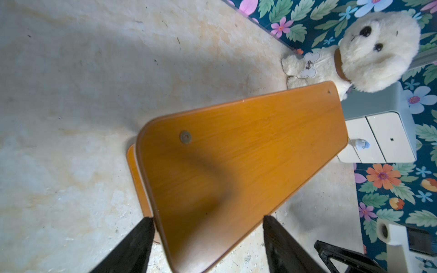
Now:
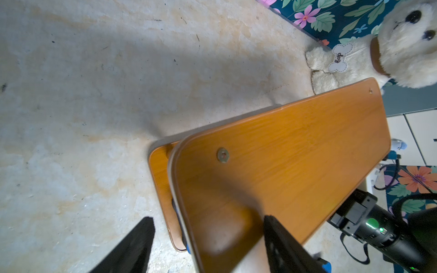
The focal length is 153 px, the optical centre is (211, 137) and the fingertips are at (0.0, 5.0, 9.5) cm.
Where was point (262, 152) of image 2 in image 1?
[222, 137]
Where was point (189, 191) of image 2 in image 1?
[152, 165]
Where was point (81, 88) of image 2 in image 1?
[58, 82]
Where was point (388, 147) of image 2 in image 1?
[345, 142]
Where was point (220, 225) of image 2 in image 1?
[183, 196]
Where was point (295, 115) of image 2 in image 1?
[256, 107]
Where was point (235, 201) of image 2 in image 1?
[197, 178]
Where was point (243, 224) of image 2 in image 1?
[205, 197]
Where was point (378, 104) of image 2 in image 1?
[336, 104]
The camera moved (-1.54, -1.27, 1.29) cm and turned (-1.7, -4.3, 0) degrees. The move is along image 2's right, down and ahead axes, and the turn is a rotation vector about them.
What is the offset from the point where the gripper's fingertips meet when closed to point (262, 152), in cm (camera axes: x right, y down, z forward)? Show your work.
In image 1: (222, 137)
Lens distortion: small
With the camera's turn undone = (222, 137) rotated by (1.7, 4.3, 0) degrees = (234, 132)
Parallax in x = 234 - 262 = -28 px
Pixels from centre = 234 - 211 = 23 px
Depth = (focal length * move right - pixels from centre * move ahead) / parallax = (153 * (-1.54) - 23 * 1.29) / (-28) = (-235.62 - 29.67) / (-28) = -265.29 / (-28) = 9.5 cm
Right of the camera = (x - centre x) * depth / focal length = (262 - 211) * 9.5 / 153 = 3.2 cm
Down from the camera = (y - centre y) * depth / focal length = (152 - 137) * 9.5 / 153 = 0.9 cm
Offset = (right, down, depth) - fingertips = (3.2, 0.9, 9.5) - (0.0, 5.0, 9.5) = (3.2, -4.1, 0.0) cm
Is that point where the fingertips would close? no
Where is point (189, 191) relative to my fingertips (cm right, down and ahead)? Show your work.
In image 1: (152, 165)
Lens distortion: small
With the camera's turn undone = (152, 165) rotated by (1.7, 4.3, 0) degrees = (165, 160)
Parallax in y = 160 - 191 = -31 px
Pixels from centre = 160 - 137 = 23 px
Depth = (focal length * move down - pixels from centre * move ahead) / parallax = (153 * (-1.27) - 23 * 1.29) / (-31) = (-194.31 - 29.67) / (-31) = -223.98 / (-31) = 7.2 cm
Right of the camera ~ -1.1 cm
Down from the camera ~ 2.4 cm
Offset = (right, down, depth) - fingertips = (-1.1, 2.4, 7.2) - (0.0, 5.0, 9.5) = (-1.1, -2.6, -2.3) cm
Is that point where the fingertips would close? no
